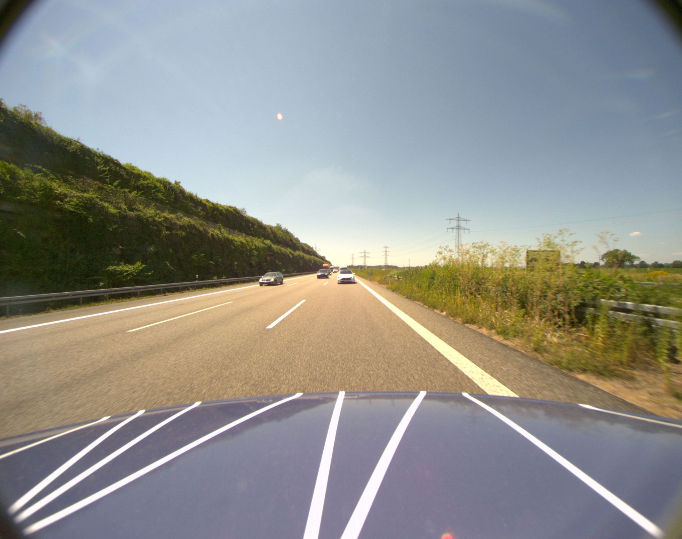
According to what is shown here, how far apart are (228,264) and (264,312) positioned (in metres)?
26.5

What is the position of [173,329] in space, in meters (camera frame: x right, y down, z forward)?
(-5.09, 1.72, 7.20)

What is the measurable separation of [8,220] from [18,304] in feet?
19.9

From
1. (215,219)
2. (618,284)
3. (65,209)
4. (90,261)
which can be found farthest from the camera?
(215,219)

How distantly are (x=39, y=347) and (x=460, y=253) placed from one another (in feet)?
38.4

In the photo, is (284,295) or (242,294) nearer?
(284,295)

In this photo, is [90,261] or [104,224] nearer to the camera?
[90,261]

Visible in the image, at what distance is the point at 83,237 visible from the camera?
15.2m

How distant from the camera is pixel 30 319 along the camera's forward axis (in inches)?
381

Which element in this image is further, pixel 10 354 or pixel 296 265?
pixel 296 265

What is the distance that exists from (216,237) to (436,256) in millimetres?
30446

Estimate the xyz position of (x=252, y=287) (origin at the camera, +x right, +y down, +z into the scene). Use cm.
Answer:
(-895, 155, 2397)

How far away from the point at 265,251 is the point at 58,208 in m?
37.5

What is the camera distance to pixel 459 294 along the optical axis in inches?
313

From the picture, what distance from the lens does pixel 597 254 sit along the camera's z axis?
179 inches

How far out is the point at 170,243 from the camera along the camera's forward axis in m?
22.9

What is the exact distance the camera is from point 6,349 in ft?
18.5

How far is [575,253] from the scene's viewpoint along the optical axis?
14.1 feet

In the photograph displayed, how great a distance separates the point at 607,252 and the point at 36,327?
627 inches

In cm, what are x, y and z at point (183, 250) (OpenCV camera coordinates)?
(-1625, -221, 2453)

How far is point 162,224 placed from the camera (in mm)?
22462

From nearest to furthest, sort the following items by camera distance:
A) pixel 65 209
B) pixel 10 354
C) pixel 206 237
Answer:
pixel 10 354 < pixel 65 209 < pixel 206 237

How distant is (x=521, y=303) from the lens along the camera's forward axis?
19.0 ft
